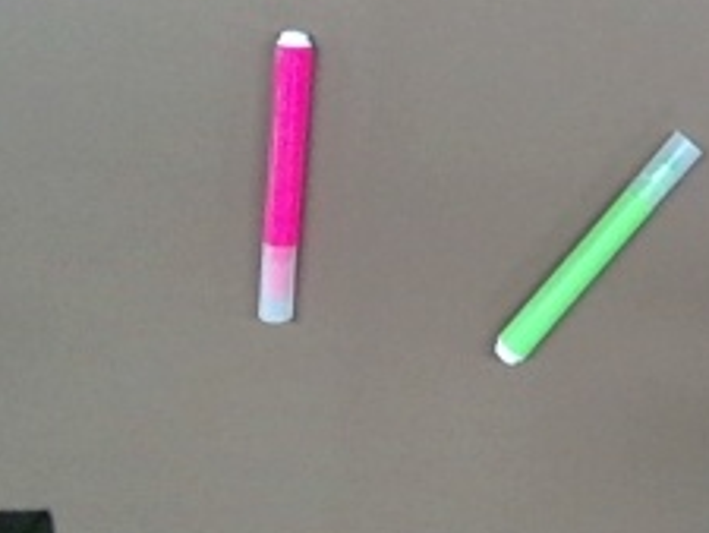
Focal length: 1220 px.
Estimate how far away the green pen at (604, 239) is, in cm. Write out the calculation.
Actual size ≈ 13.2 cm
Edge pixels: (501, 360), (688, 142)
Size in pixels = √((688 - 501)² + (360 - 142)²) = 287 px
Depth = focal length · actual size / size in pixels = 1220 · 13.2 / 287 = 56.1 cm
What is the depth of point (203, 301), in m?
0.57
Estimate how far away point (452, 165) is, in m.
0.56
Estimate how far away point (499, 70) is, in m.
0.56
